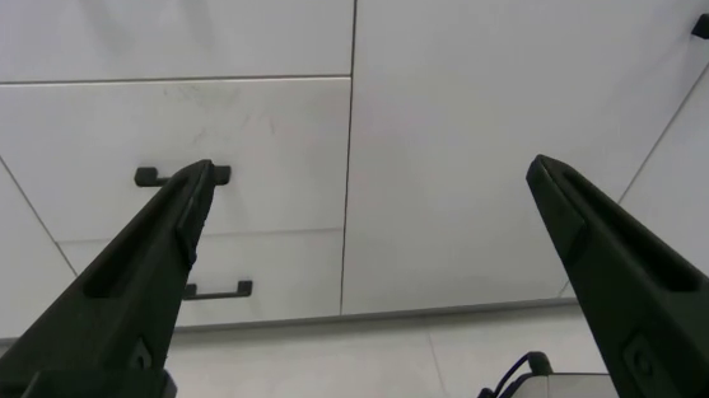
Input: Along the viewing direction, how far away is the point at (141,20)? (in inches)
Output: 14.3
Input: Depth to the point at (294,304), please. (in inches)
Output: 25.8
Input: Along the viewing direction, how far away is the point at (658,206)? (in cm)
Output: 61.5
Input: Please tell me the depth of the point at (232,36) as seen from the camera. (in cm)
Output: 38.1
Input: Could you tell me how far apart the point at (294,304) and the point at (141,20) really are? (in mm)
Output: 447
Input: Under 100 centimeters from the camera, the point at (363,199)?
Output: yes
